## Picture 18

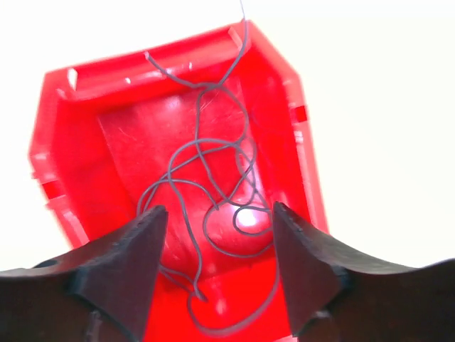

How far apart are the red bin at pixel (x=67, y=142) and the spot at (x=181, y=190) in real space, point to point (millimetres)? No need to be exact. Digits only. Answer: 84
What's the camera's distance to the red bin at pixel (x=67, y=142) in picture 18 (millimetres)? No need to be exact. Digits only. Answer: 136
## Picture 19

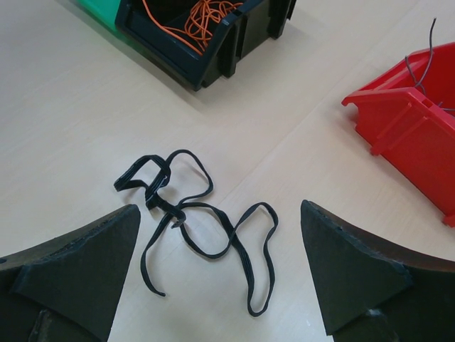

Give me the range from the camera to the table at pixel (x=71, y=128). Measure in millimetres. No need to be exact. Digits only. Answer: 269
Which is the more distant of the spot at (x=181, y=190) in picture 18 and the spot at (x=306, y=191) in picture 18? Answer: spot at (x=181, y=190) in picture 18
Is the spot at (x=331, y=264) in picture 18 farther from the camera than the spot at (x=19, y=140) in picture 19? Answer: Nope.
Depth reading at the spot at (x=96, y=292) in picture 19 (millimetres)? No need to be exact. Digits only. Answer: 100
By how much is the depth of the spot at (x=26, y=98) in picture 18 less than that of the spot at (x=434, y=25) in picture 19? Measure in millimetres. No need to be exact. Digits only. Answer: 200
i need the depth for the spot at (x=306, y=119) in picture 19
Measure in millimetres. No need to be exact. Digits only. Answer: 294
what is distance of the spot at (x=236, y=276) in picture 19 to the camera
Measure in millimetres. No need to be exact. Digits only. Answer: 222
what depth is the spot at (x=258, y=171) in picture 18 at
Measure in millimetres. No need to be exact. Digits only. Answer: 206
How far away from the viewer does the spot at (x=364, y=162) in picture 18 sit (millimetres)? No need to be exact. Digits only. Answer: 220
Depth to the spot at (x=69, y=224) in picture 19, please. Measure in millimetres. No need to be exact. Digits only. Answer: 230
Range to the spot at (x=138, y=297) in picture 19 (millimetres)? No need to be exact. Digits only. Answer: 211
